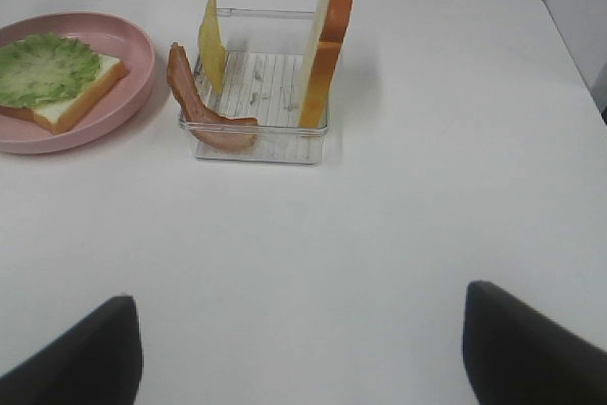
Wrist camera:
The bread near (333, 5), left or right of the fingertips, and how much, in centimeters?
Right by 4.0 centimeters.
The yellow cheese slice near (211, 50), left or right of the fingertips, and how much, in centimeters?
Left by 7.6 centimeters.
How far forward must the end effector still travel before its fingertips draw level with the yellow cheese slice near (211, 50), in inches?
Approximately 17.4 inches.
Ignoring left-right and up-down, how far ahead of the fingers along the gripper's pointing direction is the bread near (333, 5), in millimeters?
Approximately 347 millimeters.
